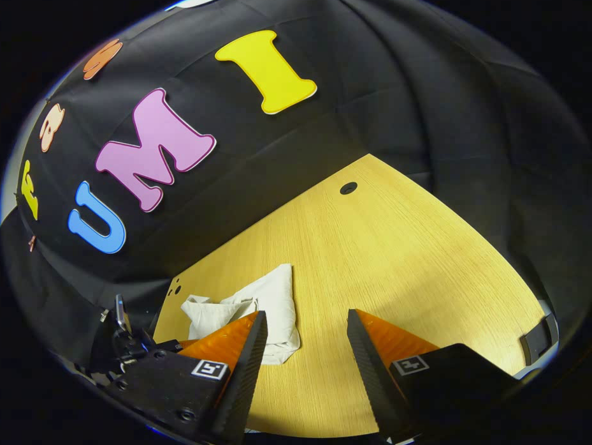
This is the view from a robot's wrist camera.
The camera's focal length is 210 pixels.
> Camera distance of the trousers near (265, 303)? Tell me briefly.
The depth is 38.2 cm.
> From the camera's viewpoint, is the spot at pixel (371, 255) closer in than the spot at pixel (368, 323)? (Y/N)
N
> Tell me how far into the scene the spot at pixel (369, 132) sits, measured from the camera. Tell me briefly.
Maybe 66.7 cm.
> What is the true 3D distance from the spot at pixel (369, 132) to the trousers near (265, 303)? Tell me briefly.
Just about 72.2 cm.
